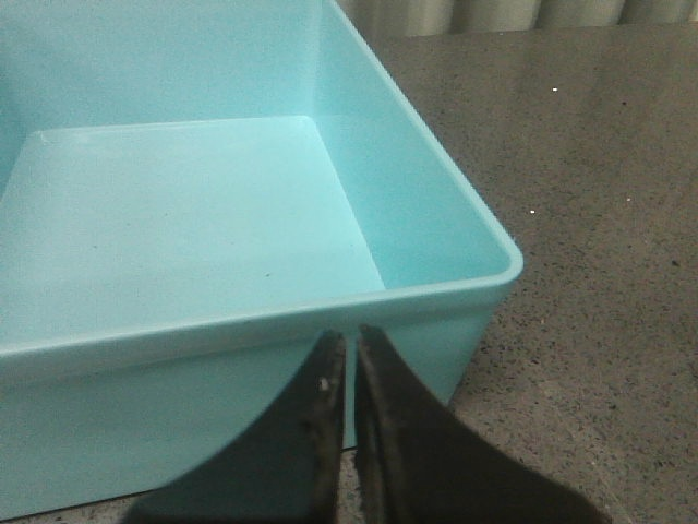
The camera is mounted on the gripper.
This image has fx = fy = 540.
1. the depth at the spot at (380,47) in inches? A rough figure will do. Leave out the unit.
24
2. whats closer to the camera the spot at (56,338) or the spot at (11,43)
spot at (56,338)
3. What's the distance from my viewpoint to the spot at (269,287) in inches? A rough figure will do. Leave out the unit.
12
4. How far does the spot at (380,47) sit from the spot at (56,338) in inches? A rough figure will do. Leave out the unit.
22
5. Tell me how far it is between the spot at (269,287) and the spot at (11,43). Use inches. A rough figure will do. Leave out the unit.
10
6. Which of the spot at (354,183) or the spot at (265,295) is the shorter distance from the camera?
spot at (265,295)
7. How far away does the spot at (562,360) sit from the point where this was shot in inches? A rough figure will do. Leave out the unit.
11
